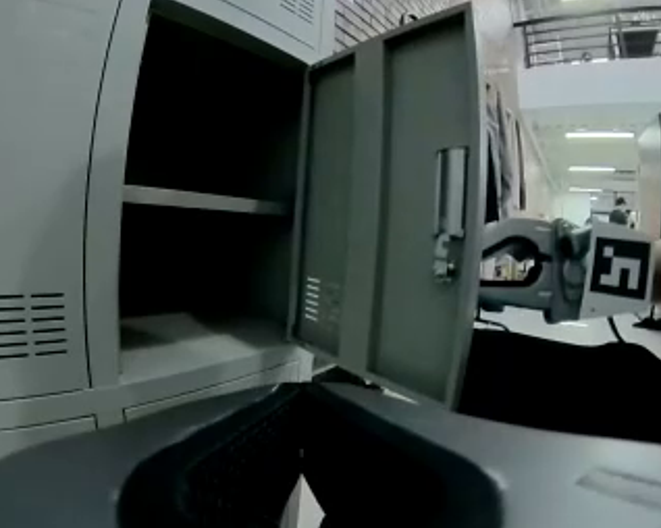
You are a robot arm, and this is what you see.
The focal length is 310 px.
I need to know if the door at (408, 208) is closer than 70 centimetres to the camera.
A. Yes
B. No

A

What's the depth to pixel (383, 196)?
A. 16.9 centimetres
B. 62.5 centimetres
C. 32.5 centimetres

C

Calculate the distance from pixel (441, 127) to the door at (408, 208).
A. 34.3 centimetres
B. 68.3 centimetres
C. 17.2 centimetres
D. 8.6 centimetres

D

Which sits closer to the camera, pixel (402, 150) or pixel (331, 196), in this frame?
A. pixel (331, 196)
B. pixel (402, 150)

B

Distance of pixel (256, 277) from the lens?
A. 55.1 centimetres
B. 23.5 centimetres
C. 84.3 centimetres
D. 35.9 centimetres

A

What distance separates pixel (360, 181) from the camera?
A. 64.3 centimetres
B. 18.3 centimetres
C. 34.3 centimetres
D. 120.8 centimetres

C

